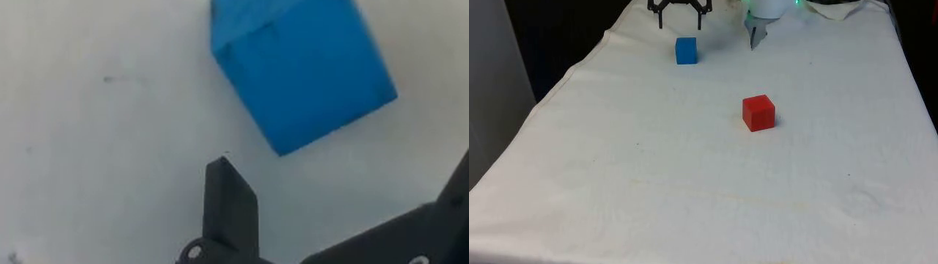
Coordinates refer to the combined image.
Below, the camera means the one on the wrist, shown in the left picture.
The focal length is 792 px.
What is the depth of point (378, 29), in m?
0.317
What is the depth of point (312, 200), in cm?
36.3
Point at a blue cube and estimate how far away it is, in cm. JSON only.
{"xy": [299, 44], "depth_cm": 26.5}
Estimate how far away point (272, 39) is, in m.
0.264
